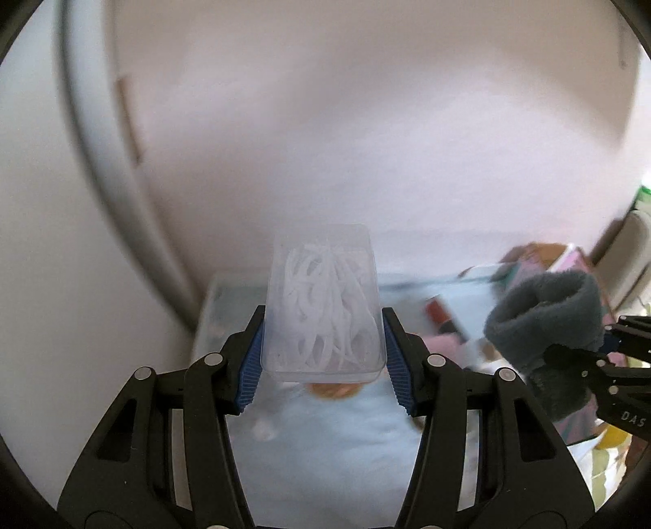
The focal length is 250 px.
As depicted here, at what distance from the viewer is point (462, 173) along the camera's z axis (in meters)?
0.263

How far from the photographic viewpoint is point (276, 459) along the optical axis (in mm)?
234

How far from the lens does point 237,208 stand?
25.8cm

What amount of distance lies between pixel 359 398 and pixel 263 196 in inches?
10.95

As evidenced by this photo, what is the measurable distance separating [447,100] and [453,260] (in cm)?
26.8

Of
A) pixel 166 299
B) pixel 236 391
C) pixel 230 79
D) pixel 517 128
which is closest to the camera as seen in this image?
pixel 236 391

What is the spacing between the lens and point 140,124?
16.8cm

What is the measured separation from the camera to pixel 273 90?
178mm

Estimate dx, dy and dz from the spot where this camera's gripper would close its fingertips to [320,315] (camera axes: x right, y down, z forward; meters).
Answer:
(-0.002, -0.012, -0.021)

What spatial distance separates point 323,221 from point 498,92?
267mm

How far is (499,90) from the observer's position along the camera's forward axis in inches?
6.94

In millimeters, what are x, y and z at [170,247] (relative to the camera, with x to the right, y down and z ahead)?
(-198, -21, 276)

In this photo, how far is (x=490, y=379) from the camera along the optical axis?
0.065m

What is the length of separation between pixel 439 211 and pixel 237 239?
0.261 m

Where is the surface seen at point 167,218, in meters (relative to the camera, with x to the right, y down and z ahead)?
(-0.185, -0.053, 0.247)

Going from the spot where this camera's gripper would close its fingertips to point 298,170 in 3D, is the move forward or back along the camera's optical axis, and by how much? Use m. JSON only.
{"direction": "forward", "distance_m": 0.109}

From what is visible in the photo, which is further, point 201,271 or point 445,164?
point 201,271

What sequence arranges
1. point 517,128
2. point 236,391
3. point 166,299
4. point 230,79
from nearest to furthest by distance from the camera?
1. point 236,391
2. point 230,79
3. point 517,128
4. point 166,299

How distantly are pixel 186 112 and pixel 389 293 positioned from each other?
38.8cm

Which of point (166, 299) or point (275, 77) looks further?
point (166, 299)

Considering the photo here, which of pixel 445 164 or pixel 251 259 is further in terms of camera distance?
pixel 251 259

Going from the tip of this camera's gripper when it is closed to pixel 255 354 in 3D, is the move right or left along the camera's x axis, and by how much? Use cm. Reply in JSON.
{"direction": "left", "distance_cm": 2.7}

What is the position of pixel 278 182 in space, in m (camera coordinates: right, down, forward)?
(-0.048, -0.084, 0.245)

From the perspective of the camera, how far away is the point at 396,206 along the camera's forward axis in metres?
0.289

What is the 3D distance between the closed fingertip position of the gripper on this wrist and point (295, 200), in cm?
17.3

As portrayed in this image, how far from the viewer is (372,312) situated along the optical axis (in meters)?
0.109

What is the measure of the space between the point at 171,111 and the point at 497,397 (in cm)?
29.4
